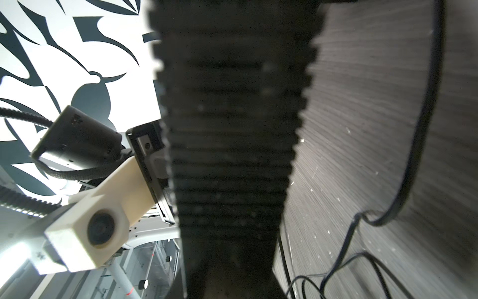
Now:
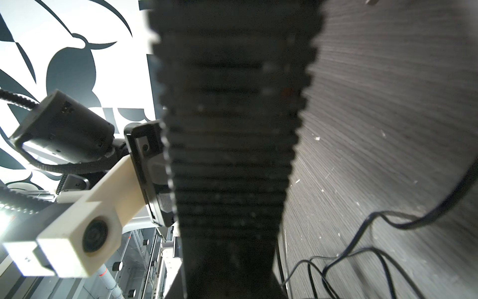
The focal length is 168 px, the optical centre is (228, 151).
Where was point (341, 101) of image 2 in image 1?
[315, 103]
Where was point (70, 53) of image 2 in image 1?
[88, 89]
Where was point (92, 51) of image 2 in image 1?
[106, 84]
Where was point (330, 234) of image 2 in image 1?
[322, 233]
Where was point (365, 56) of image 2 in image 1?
[326, 61]
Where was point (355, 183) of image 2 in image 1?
[334, 179]
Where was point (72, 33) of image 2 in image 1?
[89, 71]
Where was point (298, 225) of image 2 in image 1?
[297, 227]
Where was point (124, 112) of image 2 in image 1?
hidden
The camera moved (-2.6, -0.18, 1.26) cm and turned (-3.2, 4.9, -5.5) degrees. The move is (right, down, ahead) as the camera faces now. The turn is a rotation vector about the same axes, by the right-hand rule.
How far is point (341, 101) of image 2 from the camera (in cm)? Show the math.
In image 1: (315, 103)
Lens distortion: small
Without the rotation = (315, 103) rotated by (3.2, -4.9, 5.5) degrees = (303, 103)
Disparity in x = 303 − 341 = -38 px
Pixels from centre = 303 − 228 = 75 px
Depth = (focal length × move right − pixels from centre × move ahead) / disparity = (168 × (-2.6) − 75 × 1.26) / (-38) = (-436.8 − 94.5) / (-38) = -531.3 / (-38) = 14.0 cm
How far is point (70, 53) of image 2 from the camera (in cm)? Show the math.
In image 1: (88, 89)
Lens distortion: small, but non-square pixels can throw off triangulation
Depth by eye ≈ 48.9 cm
